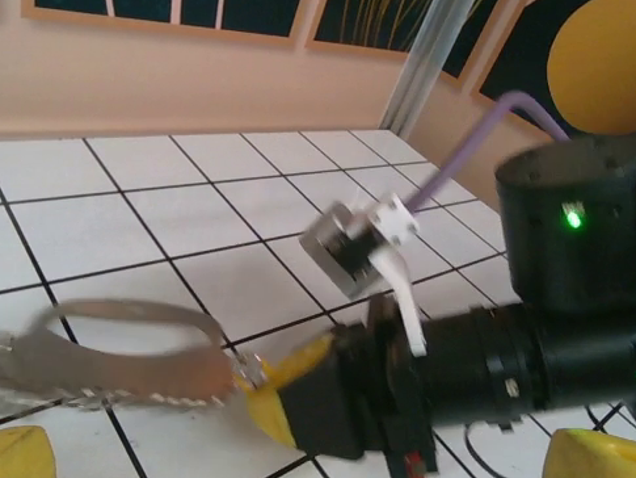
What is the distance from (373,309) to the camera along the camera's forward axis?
0.29 metres

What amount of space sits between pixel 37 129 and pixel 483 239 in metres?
0.53

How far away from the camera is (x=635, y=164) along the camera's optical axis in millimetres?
211

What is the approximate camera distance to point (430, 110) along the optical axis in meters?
0.88

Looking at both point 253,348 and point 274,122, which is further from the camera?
point 274,122

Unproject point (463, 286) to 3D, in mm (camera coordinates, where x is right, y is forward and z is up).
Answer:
(154, 558, -51)

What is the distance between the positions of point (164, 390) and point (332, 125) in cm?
59.9

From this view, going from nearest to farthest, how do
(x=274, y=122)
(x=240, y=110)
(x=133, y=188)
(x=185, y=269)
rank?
(x=185, y=269) < (x=133, y=188) < (x=240, y=110) < (x=274, y=122)

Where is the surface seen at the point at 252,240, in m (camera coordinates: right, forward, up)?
(-0.063, 0.492, -0.002)

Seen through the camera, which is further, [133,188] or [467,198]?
[467,198]

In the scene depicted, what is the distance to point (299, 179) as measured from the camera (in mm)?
622

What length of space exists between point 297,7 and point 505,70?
0.33 m

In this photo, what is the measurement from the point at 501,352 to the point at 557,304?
35mm

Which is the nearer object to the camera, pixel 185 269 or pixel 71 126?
pixel 185 269

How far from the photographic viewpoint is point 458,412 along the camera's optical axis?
0.814 feet

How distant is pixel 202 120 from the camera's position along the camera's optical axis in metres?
0.67

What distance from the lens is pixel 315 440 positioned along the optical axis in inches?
10.41

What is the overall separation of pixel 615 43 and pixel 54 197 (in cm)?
68.0

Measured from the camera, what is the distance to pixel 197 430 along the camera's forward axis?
1.031 feet

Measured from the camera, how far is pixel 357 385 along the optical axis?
26.0 cm

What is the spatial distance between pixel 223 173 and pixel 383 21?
0.37 meters

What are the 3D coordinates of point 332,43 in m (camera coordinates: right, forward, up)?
(0.019, 0.735, 0.270)

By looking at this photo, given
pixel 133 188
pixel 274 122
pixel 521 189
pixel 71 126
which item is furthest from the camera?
pixel 274 122
